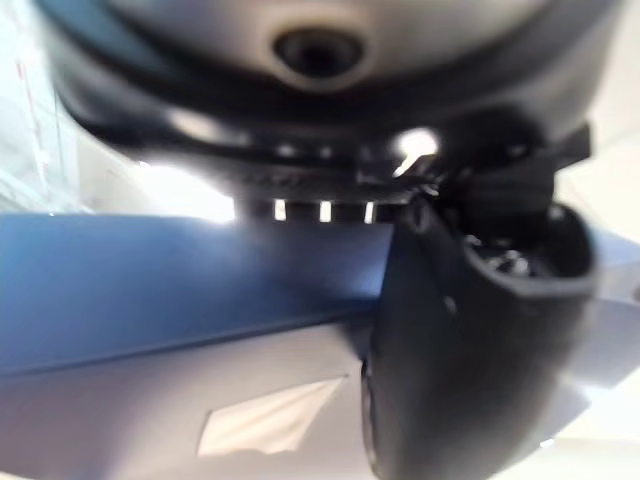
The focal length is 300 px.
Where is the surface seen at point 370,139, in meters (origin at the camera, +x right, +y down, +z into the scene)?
(0.008, -0.025, 0.064)

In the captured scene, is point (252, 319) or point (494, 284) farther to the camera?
point (252, 319)

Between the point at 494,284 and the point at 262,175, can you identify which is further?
the point at 262,175

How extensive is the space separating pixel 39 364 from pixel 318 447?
96 millimetres

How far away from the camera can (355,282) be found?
81 millimetres

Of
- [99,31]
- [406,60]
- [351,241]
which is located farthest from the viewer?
[351,241]

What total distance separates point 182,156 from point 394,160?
1.75 inches

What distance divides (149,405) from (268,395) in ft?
0.097

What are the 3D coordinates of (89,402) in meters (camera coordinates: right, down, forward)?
(-0.051, 0.031, 0.062)

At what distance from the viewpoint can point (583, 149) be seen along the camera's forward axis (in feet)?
0.144

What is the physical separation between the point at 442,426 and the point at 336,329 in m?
0.031

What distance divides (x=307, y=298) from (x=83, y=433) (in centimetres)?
6.6

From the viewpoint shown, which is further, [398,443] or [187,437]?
[187,437]

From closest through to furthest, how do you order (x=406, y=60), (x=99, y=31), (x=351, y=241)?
(x=99, y=31), (x=406, y=60), (x=351, y=241)

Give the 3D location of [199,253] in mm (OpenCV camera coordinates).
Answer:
(-34, -1, 76)

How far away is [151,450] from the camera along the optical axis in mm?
90

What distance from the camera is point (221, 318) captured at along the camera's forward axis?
0.217 ft

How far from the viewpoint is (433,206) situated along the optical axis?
61 mm

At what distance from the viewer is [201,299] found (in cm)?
6.8

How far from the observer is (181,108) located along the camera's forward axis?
57mm

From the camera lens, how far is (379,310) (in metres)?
0.074

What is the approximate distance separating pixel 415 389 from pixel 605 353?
0.091 meters

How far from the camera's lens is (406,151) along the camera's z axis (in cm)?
6.4
